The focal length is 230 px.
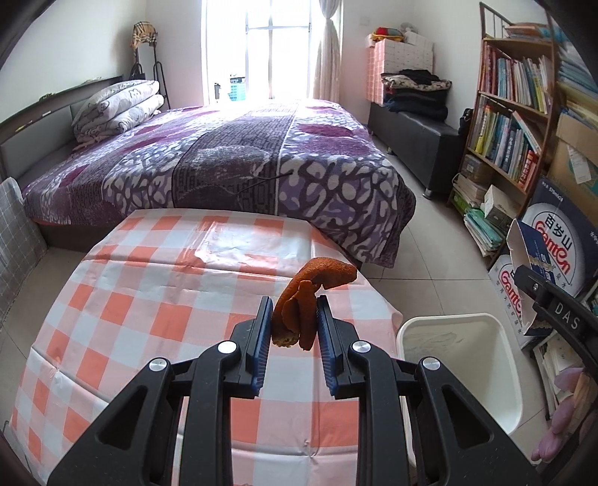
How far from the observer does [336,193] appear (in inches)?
18.65

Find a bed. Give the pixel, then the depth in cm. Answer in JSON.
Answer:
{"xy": [209, 157], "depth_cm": 50.0}

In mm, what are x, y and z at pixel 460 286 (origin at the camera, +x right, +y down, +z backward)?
(591, 138, -657)

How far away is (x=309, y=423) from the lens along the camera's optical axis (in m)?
0.193

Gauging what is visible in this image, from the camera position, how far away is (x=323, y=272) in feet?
0.363

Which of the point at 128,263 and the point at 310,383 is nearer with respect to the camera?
the point at 310,383

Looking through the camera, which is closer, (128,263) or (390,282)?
(128,263)

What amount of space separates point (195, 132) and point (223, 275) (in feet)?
2.125

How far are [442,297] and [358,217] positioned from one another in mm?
442

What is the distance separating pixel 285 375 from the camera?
237 mm

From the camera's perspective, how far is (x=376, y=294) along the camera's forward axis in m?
0.334

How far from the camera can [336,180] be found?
0.470m

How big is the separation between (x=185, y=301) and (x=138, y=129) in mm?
1403

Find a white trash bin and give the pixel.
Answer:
(500,359)

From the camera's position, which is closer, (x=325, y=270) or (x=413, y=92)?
(x=325, y=270)

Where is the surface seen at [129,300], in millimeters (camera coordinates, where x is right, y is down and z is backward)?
(-266, 84, -294)

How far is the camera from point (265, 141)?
0.575m

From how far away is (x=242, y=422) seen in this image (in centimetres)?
19.1

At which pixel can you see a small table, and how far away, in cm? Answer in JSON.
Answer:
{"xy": [130, 299], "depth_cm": 29.6}

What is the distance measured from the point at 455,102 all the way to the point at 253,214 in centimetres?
169.0
